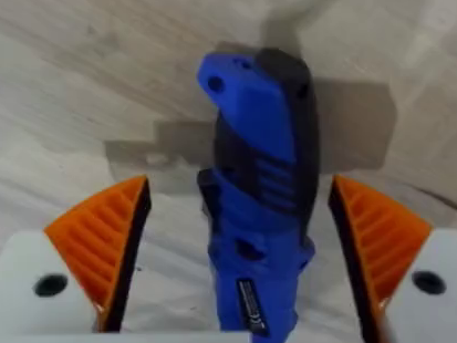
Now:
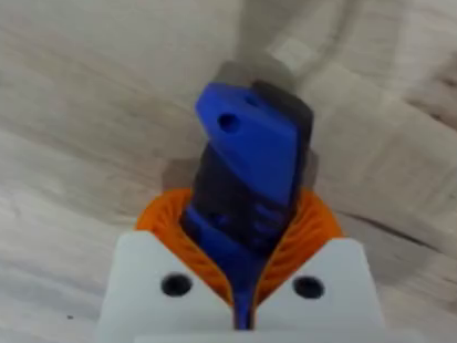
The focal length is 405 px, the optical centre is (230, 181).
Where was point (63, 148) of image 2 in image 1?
[165, 111]
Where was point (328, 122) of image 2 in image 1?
[416, 100]
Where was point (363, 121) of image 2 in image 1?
[450, 101]
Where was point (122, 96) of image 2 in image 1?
hidden
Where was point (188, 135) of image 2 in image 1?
hidden
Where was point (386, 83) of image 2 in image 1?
out of view
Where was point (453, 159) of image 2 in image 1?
out of view
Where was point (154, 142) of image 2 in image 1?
hidden
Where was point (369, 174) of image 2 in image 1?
[445, 151]
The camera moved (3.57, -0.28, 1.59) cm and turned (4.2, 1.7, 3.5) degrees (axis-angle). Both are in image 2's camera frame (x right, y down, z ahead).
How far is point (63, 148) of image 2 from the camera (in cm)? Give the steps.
Same point in image 1: (165, 111)
Lens distortion: small
With the camera's turn undone = (165, 111) rotated by (-4.2, -1.7, -3.5) degrees = (150, 145)
Shift in x = 150 - 63 = 87 px
Pixels from centre = 150 - 230 = -80 px
Depth = (focal length × move right - pixels from centre × move ahead) / shift = (405 × 3.57 - (-80) × 1.59) / 87 = (1445.85 - (-127.2)) / 87 = 1573.05 / 87 = 18.1 cm
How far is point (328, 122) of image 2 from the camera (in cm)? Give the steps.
Same point in image 1: (416, 100)
Lens distortion: small
With the camera's turn undone = (416, 100) rotated by (-4.2, -1.7, -3.5) degrees = (395, 121)
Shift in x = 395 - 328 = 67 px
Pixels from centre = 395 - 230 = 165 px
Depth = (focal length × move right - pixels from centre × move ahead) / shift = (405 × 3.57 - 165 × 1.59) / 67 = (1445.85 - 262.35) / 67 = 1183.5 / 67 = 17.7 cm
